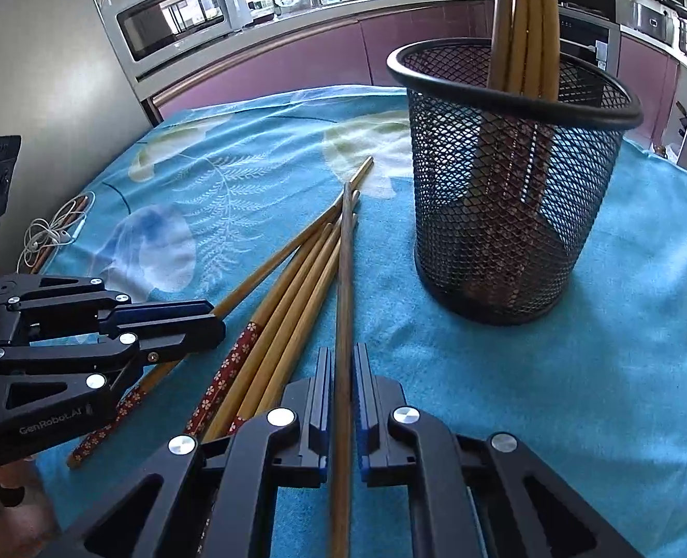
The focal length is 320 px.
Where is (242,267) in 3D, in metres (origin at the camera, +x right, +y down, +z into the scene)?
(-0.059, -0.006, 0.179)

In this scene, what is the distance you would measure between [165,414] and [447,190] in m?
0.158

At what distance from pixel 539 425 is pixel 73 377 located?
0.172m

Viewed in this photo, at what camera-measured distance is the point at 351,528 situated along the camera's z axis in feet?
0.289

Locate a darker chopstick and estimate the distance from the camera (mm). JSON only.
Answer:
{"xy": [346, 272], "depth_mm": 155}

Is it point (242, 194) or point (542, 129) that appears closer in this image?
point (542, 129)

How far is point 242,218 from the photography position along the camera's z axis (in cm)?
20.9

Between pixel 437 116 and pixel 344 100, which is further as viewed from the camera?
pixel 344 100

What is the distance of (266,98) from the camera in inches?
14.03

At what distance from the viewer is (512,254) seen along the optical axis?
0.100m

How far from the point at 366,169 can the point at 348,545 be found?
0.215m

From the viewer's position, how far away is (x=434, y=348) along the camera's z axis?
127mm

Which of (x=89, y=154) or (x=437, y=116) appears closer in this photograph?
(x=437, y=116)

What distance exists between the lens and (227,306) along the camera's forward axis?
0.513ft

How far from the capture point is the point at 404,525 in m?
0.085

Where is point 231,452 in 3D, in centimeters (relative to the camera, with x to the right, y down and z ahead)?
(-2.7, 4.2, 6.5)

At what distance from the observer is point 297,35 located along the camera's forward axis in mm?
690

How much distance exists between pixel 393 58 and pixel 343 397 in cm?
12.2

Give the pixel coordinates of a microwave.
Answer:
(178, 18)
